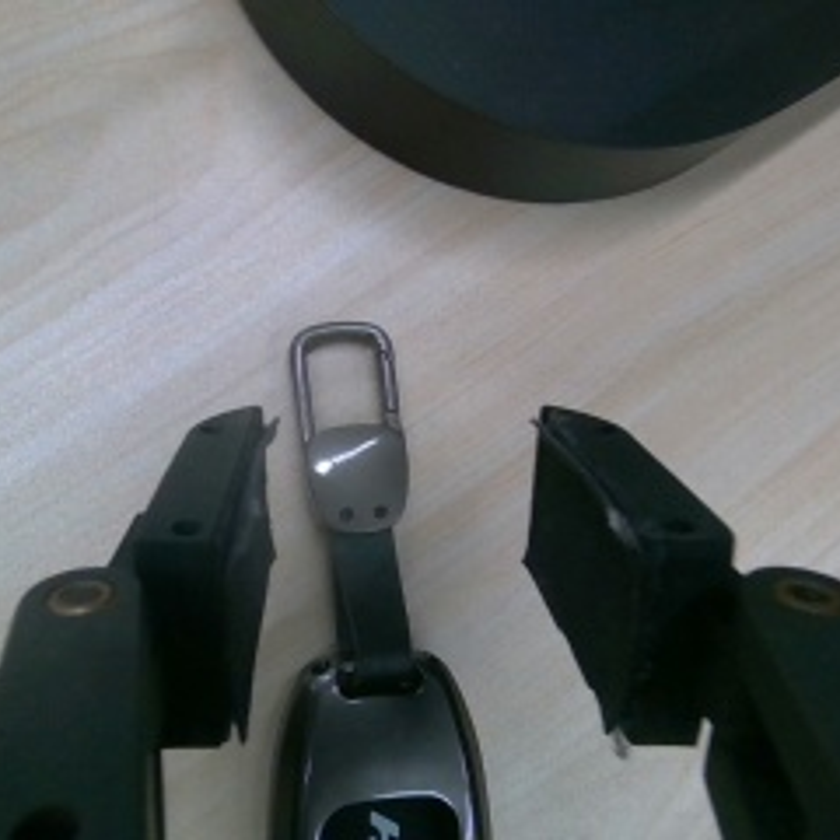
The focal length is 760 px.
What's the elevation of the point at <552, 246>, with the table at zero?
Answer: 0.0 centimetres
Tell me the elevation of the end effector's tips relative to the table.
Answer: 4.4 centimetres
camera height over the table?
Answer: 15.4 centimetres
